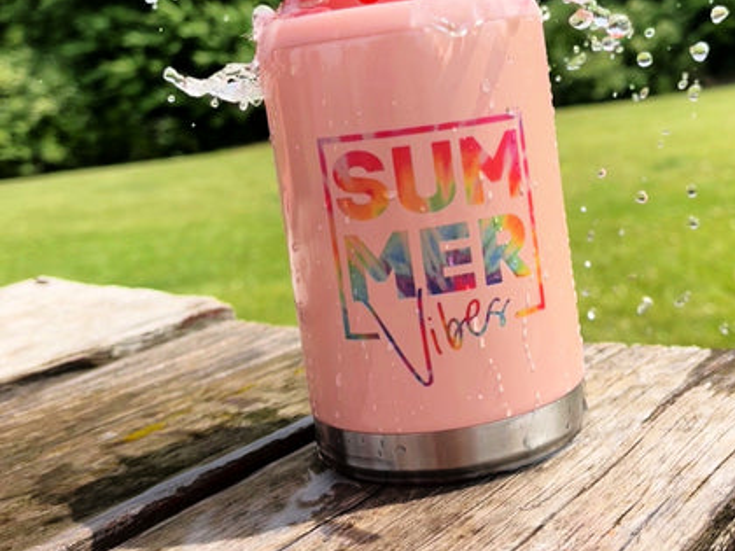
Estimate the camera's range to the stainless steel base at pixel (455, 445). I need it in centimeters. 43.2
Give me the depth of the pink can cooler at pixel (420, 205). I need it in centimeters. 42.0
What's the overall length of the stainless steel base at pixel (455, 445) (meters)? 0.062
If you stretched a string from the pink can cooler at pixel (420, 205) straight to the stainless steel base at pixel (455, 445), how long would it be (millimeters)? 61
